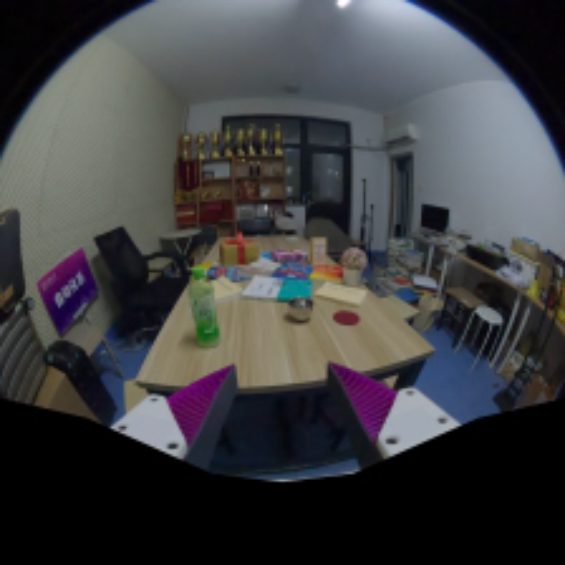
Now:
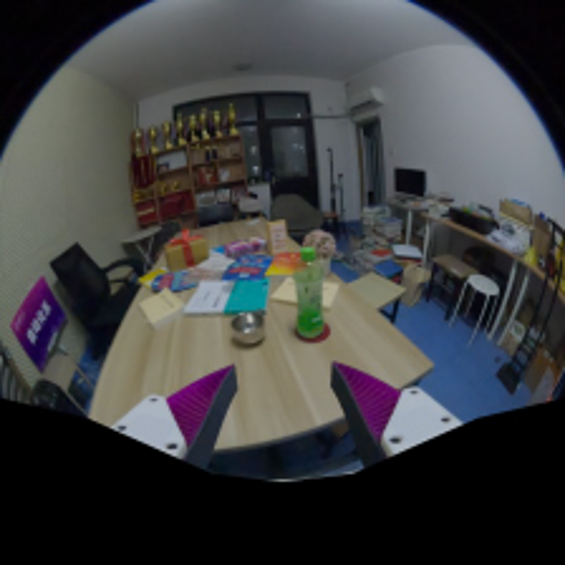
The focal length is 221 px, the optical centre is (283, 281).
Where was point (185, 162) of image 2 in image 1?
[229, 173]
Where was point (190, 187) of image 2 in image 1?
[231, 198]
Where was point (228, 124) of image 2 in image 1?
[273, 144]
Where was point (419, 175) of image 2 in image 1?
[444, 213]
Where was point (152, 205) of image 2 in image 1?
[193, 208]
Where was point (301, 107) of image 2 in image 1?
[341, 136]
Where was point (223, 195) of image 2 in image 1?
[261, 210]
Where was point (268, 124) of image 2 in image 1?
[310, 149]
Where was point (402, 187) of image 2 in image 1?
[426, 223]
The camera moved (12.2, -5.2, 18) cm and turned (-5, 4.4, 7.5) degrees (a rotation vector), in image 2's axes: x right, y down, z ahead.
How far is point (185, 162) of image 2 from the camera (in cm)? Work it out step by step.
Match in image 1: (229, 173)
Lens distortion: too large to triangulate
Depth ≈ 250.4 cm
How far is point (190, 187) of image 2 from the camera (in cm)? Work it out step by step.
Match in image 1: (231, 198)
Lens distortion: too large to triangulate
Depth ≈ 263.0 cm
